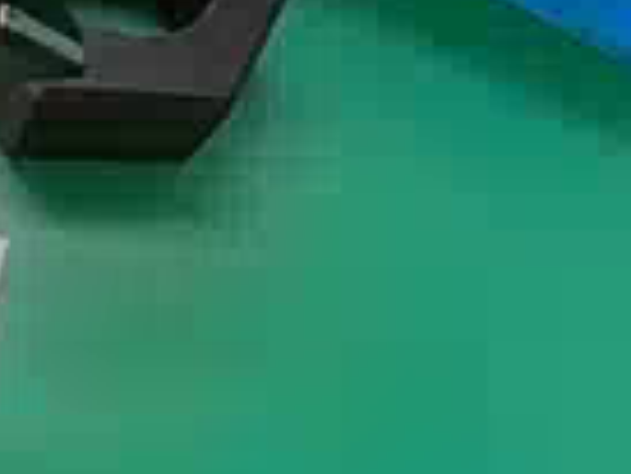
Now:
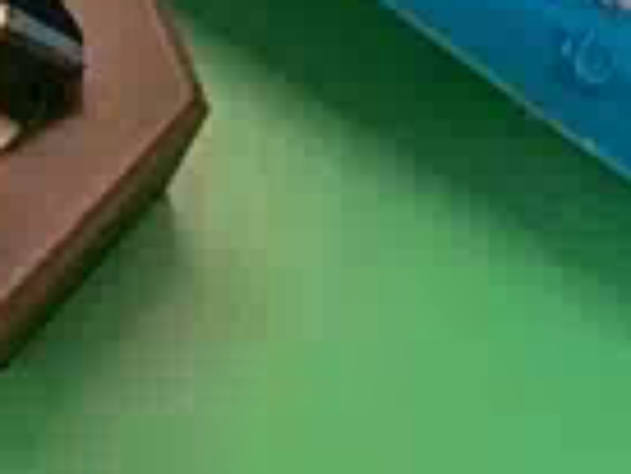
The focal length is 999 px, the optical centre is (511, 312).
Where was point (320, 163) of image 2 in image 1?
[324, 18]
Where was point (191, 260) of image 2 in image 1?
[266, 85]
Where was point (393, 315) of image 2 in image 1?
[389, 107]
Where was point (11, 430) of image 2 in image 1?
[194, 195]
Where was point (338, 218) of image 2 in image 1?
[343, 51]
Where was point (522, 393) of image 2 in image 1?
[474, 147]
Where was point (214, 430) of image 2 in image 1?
[304, 185]
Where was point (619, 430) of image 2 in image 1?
[535, 164]
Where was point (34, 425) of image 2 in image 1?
[205, 192]
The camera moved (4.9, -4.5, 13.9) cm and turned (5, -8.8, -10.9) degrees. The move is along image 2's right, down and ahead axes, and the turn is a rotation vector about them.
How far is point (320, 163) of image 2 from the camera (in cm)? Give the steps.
In image 1: (324, 18)
Lens distortion: small
With the camera's turn undone = (324, 18) rotated by (-5, 8.8, 10.9) degrees = (530, 99)
Disparity in x = 530 − 320 = 210 px
Pixels from centre = 530 − 511 = 19 px
Depth = (focal length × move right − pixels from centre × move ahead) ÷ disparity = (999 × 4.9 − 19 × 13.9) ÷ 210 = (4895.1 − 264.1) ÷ 210 = 4631 ÷ 210 = 22.1 cm
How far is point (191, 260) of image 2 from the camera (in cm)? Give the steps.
In image 1: (266, 85)
Lens distortion: small
With the camera's turn undone = (266, 85) rotated by (-5, 8.8, 10.9) degrees = (463, 153)
Disparity in x = 463 − 191 = 272 px
Pixels from centre = 463 − 511 = -48 px
Depth = (focal length × move right − pixels from centre × move ahead) ÷ disparity = (999 × 4.9 − (-48) × 13.9) ÷ 272 = (4895.1 − (-667.2)) ÷ 272 = 5562.3 ÷ 272 = 20.4 cm
